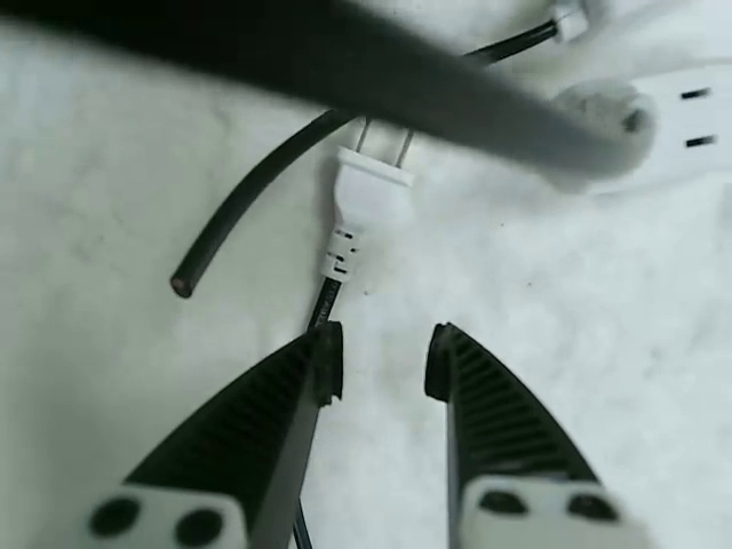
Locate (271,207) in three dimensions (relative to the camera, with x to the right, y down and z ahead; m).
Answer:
(-0.032, -0.021, 0.161)

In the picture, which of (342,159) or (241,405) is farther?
(342,159)

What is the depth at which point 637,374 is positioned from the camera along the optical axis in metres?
0.161

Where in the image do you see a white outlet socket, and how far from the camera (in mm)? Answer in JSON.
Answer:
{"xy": [675, 114], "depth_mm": 148}

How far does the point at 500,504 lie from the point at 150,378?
13.2 cm

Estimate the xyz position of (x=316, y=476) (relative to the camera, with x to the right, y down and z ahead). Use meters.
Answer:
(-0.020, 0.067, 0.172)

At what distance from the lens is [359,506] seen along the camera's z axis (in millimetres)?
173

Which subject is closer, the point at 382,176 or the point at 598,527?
the point at 598,527

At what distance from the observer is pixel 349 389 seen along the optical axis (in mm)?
167

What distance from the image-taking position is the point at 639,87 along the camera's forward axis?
0.476ft

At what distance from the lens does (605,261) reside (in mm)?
156

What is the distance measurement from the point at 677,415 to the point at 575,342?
40 mm

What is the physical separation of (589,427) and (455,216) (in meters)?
0.079

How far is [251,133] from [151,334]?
7.3 centimetres

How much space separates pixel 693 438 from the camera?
0.533ft

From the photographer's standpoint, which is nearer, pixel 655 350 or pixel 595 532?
pixel 595 532

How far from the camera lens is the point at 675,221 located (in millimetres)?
154

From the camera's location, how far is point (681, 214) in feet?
0.502
